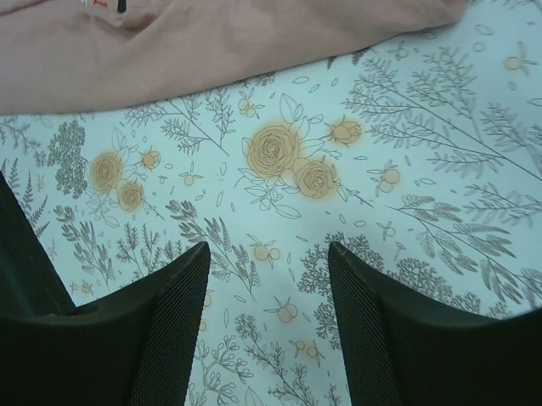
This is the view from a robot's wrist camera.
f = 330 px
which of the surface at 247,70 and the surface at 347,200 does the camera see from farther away The surface at 247,70.
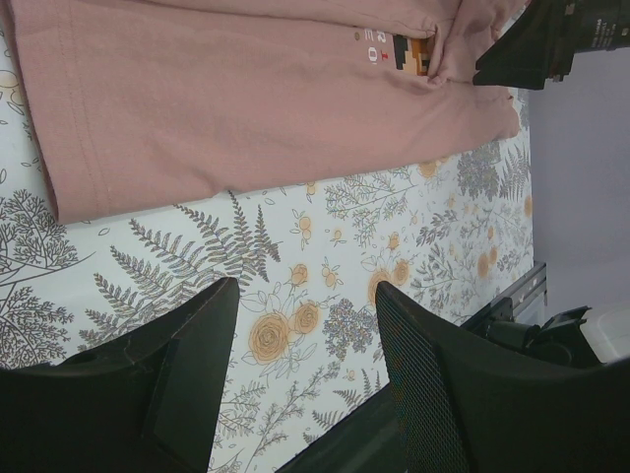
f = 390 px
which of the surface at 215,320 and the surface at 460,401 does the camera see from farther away The surface at 215,320.
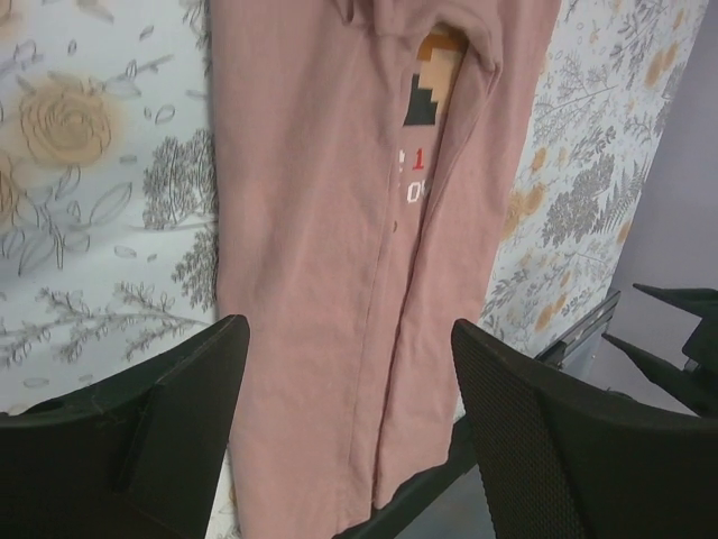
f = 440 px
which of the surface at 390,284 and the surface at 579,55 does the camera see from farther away The surface at 579,55.
